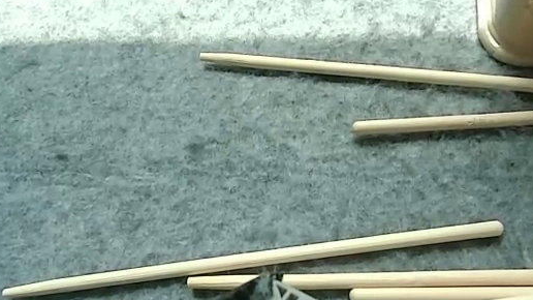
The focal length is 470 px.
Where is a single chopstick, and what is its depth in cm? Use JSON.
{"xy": [262, 259], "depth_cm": 17.5}
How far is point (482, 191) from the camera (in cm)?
17.8
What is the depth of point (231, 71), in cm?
21.9
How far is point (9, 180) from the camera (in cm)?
21.1
